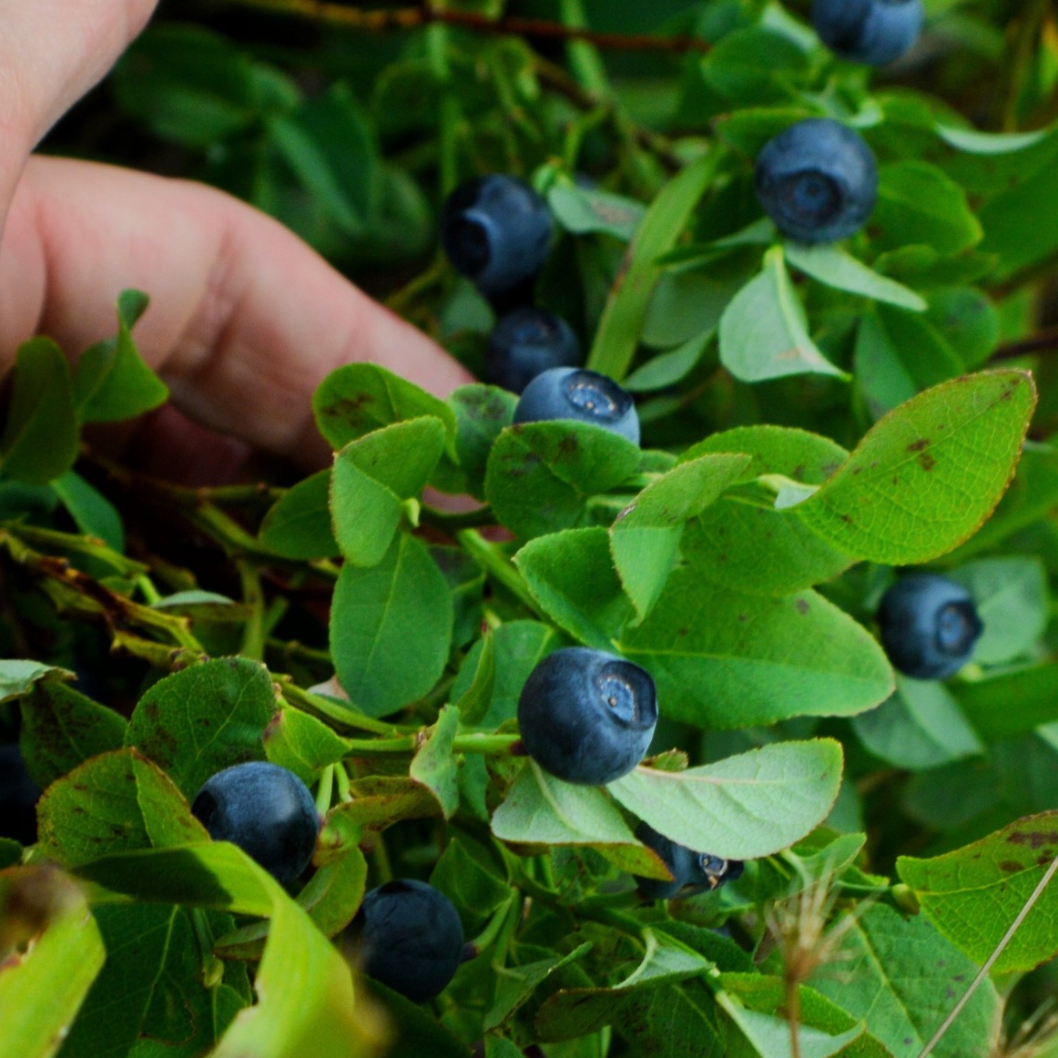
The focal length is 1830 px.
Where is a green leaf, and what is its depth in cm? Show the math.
Pixel: (754, 656)
Opposite edges: (622, 641), (892, 675)
Size in pixels = sqrt((892 - 622)^2 + (675 - 641)^2) = 272 px
Actual size ≈ 1.8 cm
Depth = focal length * actual size / size in pixels = 1830 * 1.8 / 272 = 12.1 cm
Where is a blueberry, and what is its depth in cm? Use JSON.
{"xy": [586, 716], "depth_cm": 10.8}
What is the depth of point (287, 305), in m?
0.17
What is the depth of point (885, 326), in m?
0.15
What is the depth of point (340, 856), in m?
0.11
